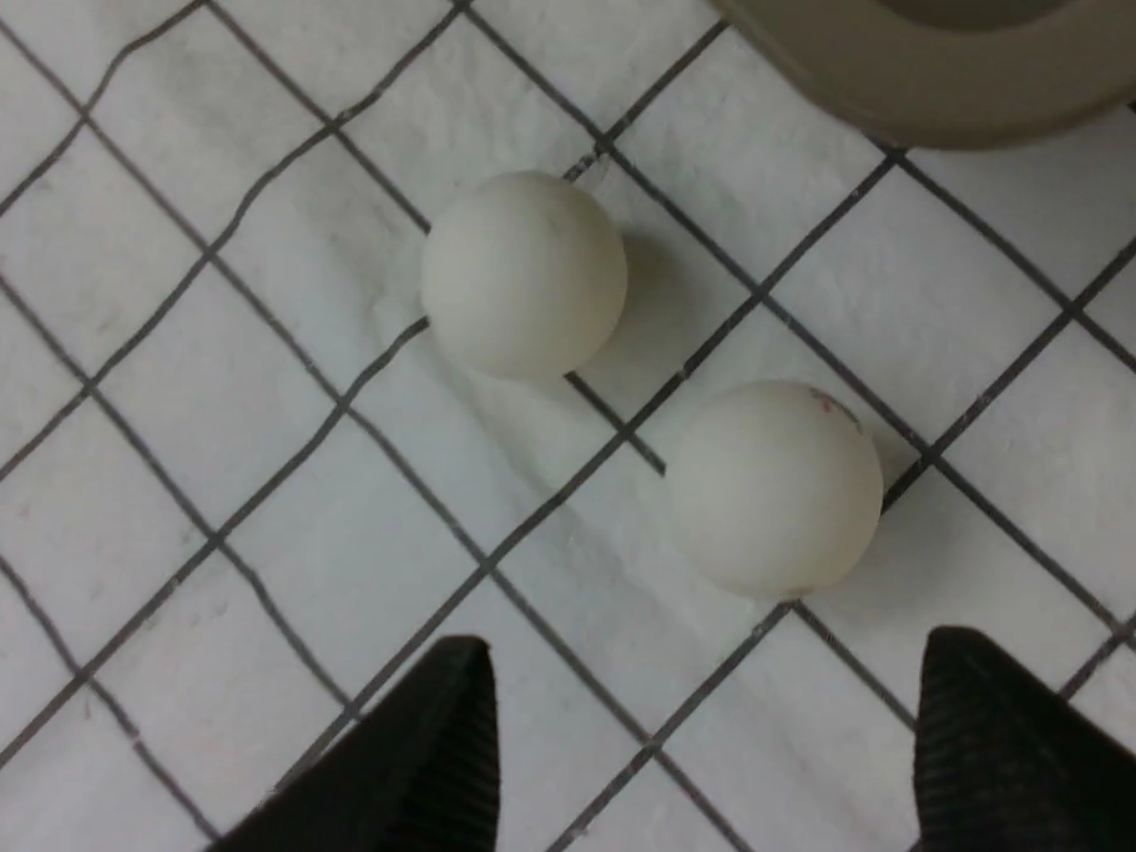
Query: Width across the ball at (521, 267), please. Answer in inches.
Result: 1.5 in.
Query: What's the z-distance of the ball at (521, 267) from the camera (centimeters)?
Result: 20.9 cm.
